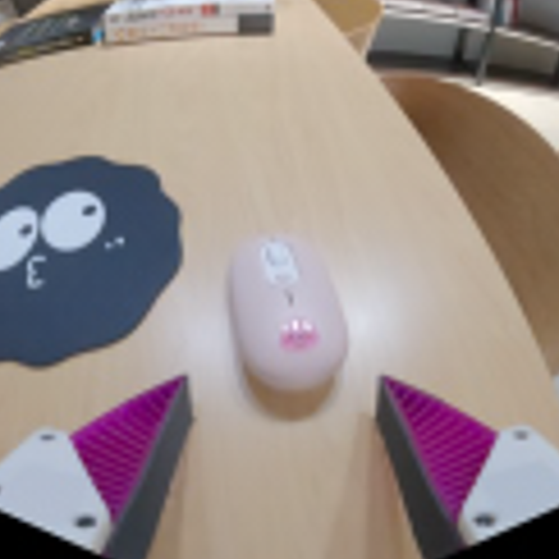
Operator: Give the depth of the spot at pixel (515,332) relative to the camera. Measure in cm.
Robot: Roughly 23.9 cm.
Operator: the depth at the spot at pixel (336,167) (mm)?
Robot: The depth is 333 mm.
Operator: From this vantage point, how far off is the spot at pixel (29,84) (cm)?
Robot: Depth: 42.7 cm.
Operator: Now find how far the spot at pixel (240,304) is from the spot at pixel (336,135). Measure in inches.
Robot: Close to 8.7 in.
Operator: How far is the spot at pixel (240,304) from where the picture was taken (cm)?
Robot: Approximately 21.6 cm.
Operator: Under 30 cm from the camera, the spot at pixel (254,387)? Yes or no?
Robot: Yes
